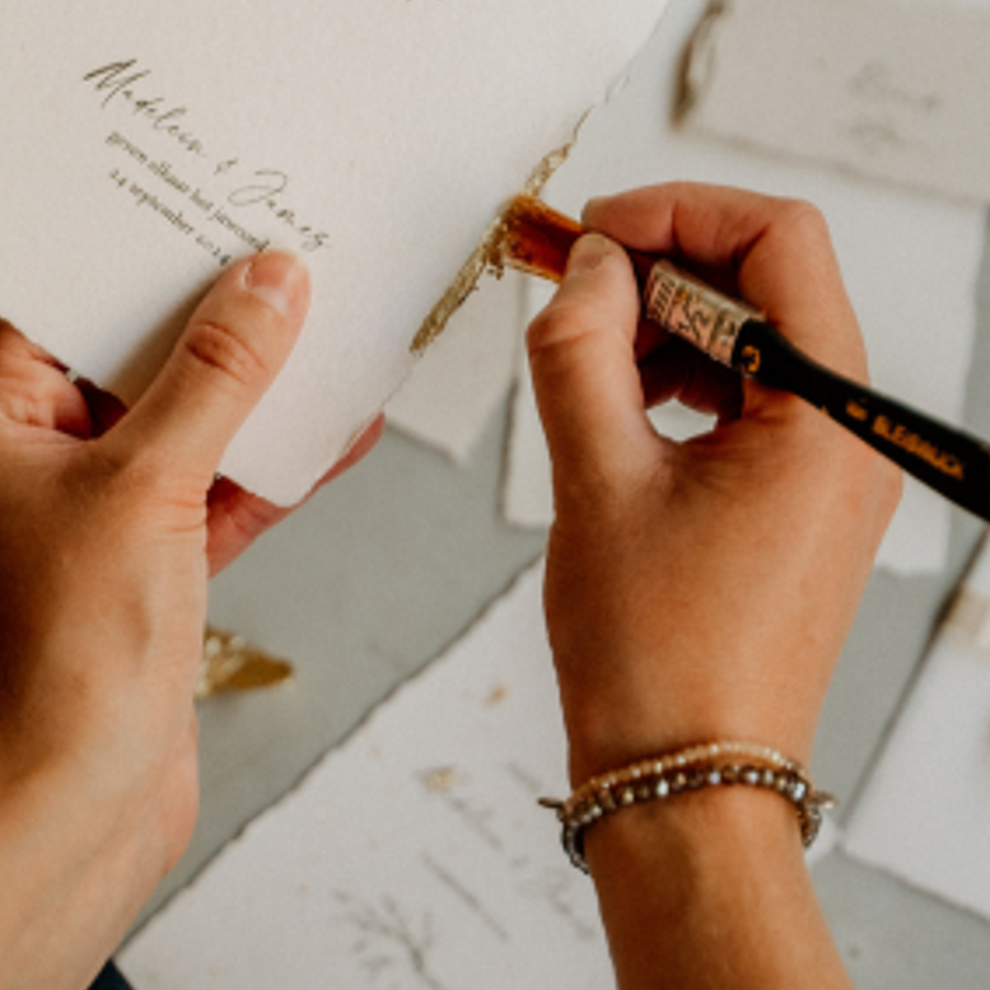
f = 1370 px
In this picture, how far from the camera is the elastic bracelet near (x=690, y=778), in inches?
It's 10.5 in away.

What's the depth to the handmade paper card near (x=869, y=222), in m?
It's about 0.413 m away.

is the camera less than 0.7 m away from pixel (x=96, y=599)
yes

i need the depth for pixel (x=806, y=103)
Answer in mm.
Its depth is about 414 mm.

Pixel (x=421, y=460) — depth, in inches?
16.2 in, roughly.

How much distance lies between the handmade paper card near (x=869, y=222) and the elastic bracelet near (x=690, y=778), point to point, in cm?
It comes to 21.0 cm.

